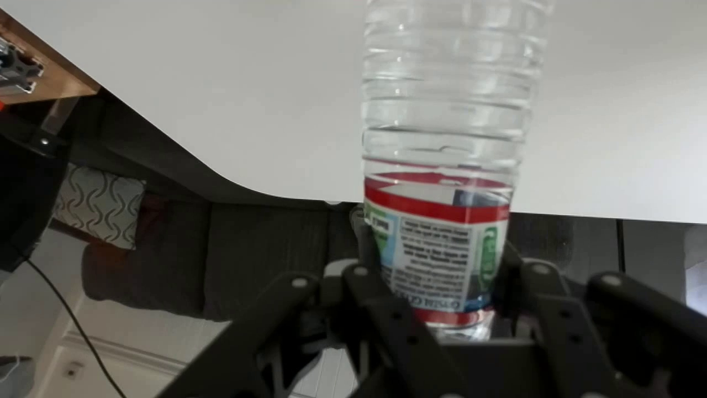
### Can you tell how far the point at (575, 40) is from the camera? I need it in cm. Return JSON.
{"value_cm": 23.0}

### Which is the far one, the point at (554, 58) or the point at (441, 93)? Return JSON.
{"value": "point at (554, 58)"}

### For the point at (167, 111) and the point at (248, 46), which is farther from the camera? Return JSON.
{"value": "point at (167, 111)"}

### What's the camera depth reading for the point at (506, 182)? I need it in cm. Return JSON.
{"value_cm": 13.5}

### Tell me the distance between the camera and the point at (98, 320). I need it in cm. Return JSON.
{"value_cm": 239.4}

